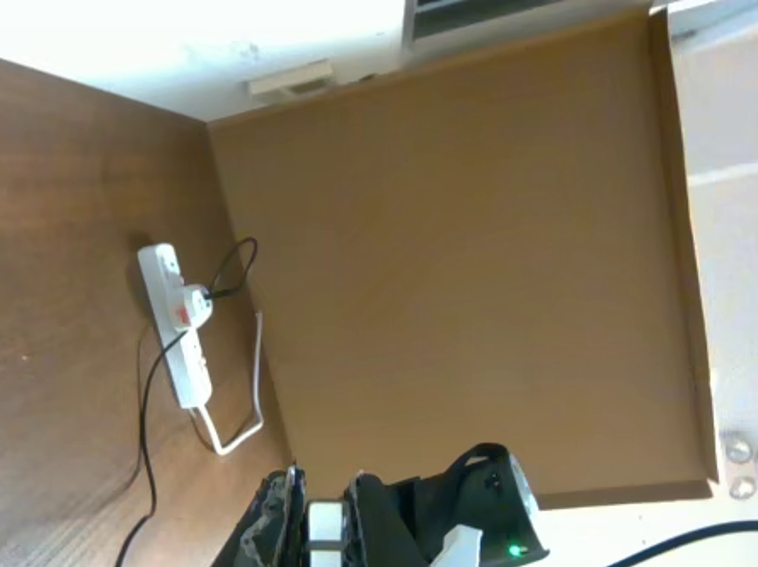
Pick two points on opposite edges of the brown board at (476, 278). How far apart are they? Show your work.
True size ≈ 77.1 cm
Opposite edges: (260, 308), (692, 250)
Apparent size = √((692 - 260)² + (308 - 250)²) = 436 px
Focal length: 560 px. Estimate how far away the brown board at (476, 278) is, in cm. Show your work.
Distance from the camera = focal length × true size / apparent size = 560 × 77.1 / 436 = 99.0 cm
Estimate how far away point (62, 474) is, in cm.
45.5
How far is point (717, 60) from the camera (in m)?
2.09
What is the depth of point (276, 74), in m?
0.77
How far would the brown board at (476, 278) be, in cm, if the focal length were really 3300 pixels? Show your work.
Distance from the camera = focal length × true size / apparent size = 3300 × 77.1 / 436 = 583.6 cm
